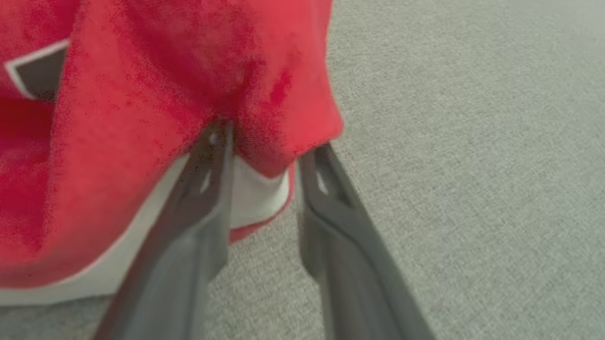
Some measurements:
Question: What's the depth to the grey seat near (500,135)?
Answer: about 0.280 m

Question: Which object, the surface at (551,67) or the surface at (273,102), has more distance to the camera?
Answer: the surface at (551,67)

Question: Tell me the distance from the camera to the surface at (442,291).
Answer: about 0.189 m

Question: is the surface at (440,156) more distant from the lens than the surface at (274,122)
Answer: yes

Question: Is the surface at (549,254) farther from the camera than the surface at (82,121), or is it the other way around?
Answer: the surface at (549,254)

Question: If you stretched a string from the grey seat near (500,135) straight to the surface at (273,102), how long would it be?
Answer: about 0.221 m

